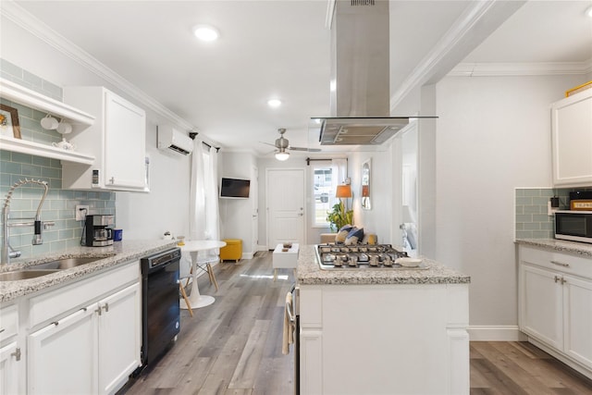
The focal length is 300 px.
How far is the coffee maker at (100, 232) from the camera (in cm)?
242.6
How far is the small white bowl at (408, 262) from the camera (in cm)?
172.2
